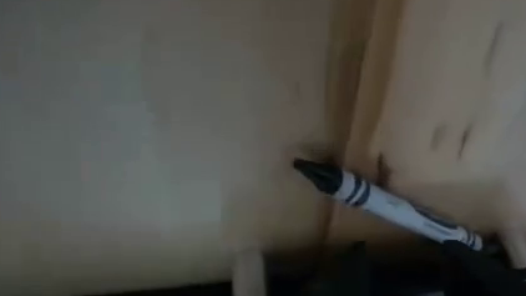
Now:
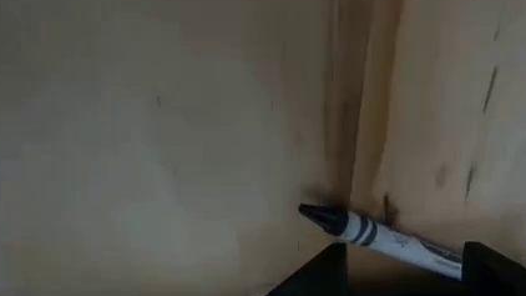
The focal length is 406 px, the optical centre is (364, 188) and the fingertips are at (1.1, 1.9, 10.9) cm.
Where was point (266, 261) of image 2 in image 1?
[252, 221]
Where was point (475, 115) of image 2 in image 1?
[474, 76]
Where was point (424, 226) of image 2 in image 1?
[416, 187]
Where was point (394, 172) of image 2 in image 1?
[391, 132]
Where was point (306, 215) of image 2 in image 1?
[300, 171]
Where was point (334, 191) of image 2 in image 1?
[329, 147]
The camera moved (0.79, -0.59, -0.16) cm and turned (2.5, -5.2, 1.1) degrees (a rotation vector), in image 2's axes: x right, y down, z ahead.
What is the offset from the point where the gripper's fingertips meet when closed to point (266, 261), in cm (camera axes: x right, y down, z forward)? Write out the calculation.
Same point in image 1: (252, 221)
Lens distortion: small
With the camera's turn undone = (252, 221) rotated by (-2.5, 5.2, -1.1) degrees = (291, 240)
Disparity in x = 291 − 266 = 25 px
Pixels from centre = 291 − 364 = -73 px
Depth = (focal length × move right − pixels from centre × move ahead) / disparity = (406 × 0.79 − (-73) × (-0.16)) / 25 = (320.74 − 11.68) / 25 = 309.06 / 25 = 12.4 cm
Right of the camera = (x − centre x) × depth / focal length = (266 − 364) × 12.4 / 406 = -3.0 cm
Down from the camera = (y − centre y) × depth / focal length = (261 − 188) × 12.4 / 406 = 2.2 cm
From the fingertips = (right, down, depth) − fingertips = (-3.0, 2.2, 12.4) − (1.1, 1.9, 10.9) = (-4.1, 0.3, 1.5) cm
Would the fingertips close on that exact spot? maybe
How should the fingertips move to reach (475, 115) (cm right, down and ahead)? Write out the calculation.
Same point in image 1: (474, 76)
Lens distortion: small
With the camera's turn undone = (474, 76) rotated by (-2.5, 5.2, -1.1) degrees = (511, 89)
Disparity in x = 511 − 475 = 36 px
Pixels from centre = 511 − 364 = 147 px
Depth = (focal length × move right − pixels from centre × move ahead) / disparity = (406 × 0.79 − 147 × (-0.16)) / 36 = (320.74 − (-23.52)) / 36 = 344.26 / 36 = 9.6 cm
Right of the camera = (x − centre x) × depth / focal length = (475 − 364) × 9.6 / 406 = 2.6 cm
Down from the camera = (y − centre y) × depth / focal length = (115 − 188) × 9.6 / 406 = -1.7 cm
From the fingertips = (right, down, depth) − fingertips = (2.6, -1.7, 9.6) − (1.1, 1.9, 10.9) = (1.5, -3.6, -1.3) cm
Would the fingertips close on that exact spot? no
